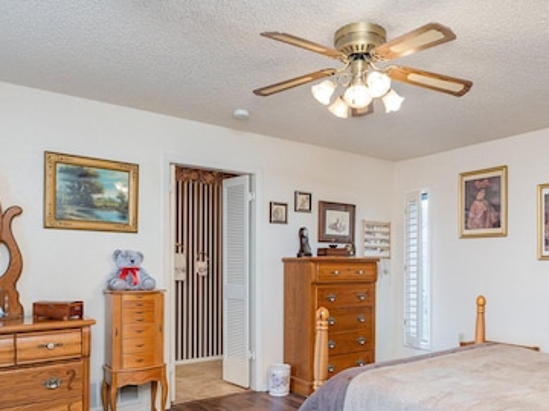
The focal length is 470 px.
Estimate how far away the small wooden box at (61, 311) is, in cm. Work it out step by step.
Edges: (32, 311), (83, 310)
Actual span ~ 34.7 cm
Span in pixels = sqrt((83 - 32)**2 + (311 - 310)**2) = 51 px
Depth = focal length * actual span / span in pixels = 470 * 34.7 / 51 = 319.8 cm
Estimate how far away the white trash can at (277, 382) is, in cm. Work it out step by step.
Edges: (279, 363), (279, 397)
Actual span ~ 32.4 cm
Span in pixels = 397 - 363 = 34 px
Depth = focal length * actual span / span in pixels = 470 * 32.4 / 34 = 447.9 cm
